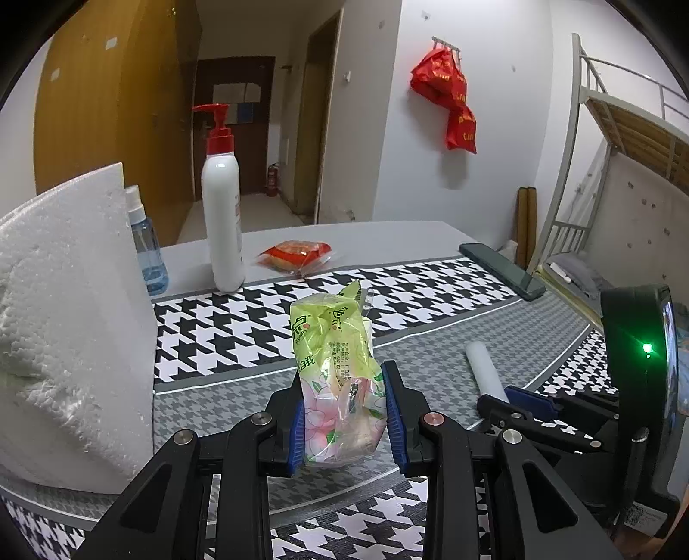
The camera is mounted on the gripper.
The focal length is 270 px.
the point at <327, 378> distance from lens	4.1 in.
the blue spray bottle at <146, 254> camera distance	9.2 in.
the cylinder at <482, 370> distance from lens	8.0 in.
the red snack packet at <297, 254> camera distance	12.3 in.
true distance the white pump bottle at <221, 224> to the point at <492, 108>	72.0 in.
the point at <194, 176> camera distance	113.3 in.
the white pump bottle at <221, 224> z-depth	9.0 in.
